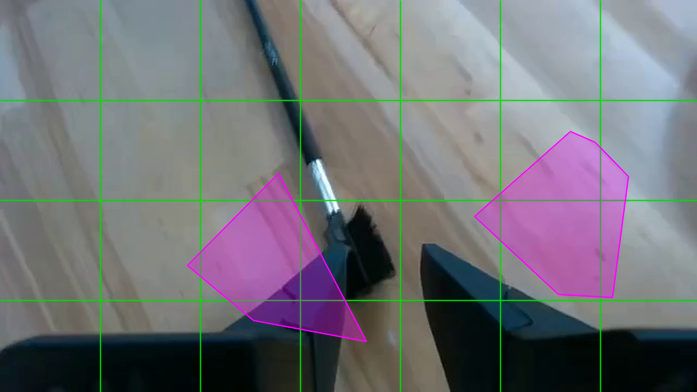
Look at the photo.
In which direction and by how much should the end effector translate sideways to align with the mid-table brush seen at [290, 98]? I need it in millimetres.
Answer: 37 millimetres to the left
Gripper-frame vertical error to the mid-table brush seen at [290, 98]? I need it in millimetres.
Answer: 43 millimetres up
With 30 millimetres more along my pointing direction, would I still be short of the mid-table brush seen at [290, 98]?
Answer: Yes
